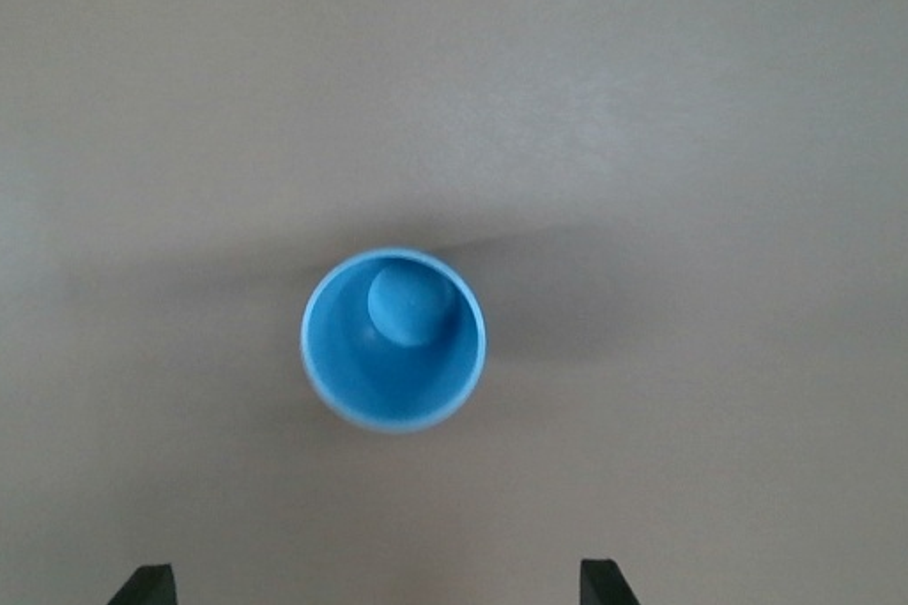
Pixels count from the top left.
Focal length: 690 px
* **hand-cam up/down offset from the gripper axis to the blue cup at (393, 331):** up 26 millimeters
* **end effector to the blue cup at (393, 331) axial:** 259 millimeters
